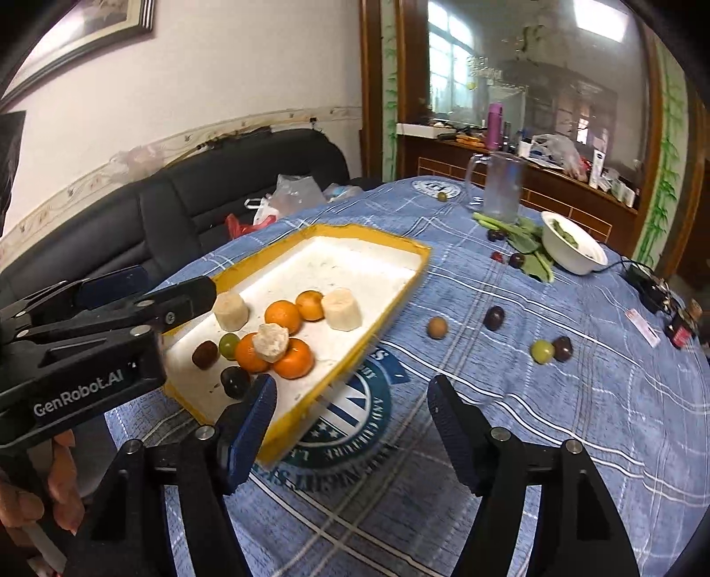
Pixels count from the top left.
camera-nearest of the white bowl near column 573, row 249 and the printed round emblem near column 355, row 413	the printed round emblem
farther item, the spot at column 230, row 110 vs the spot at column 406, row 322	the spot at column 230, row 110
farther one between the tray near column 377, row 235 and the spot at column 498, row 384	the tray near column 377, row 235
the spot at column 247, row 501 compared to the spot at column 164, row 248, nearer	the spot at column 247, row 501
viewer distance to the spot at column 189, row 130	879 millimetres
